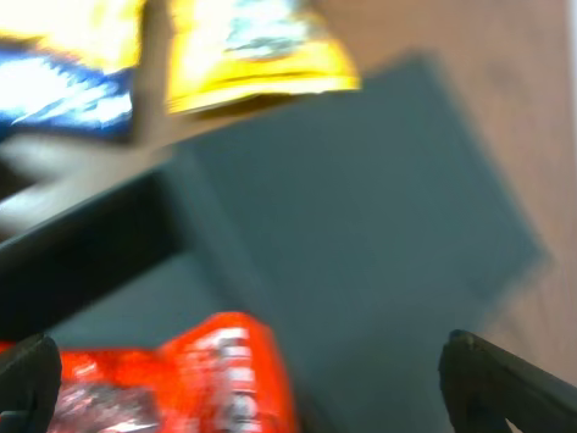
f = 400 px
**Which side of the lid at (378, 201) would you tap to send it away from the middle of the picture, left or right?**
left

**If the camera fired its flash, would the lid at (378, 201) catch more of that light than the red packet at (190, 381)?**
no

**After rotating the image 180 degrees, does the red packet at (190, 381) appear to the left of the lid at (378, 201)?**
no

**Turn this picture through a half turn: is the red packet at (190, 381) then on the right or left of it?**
right

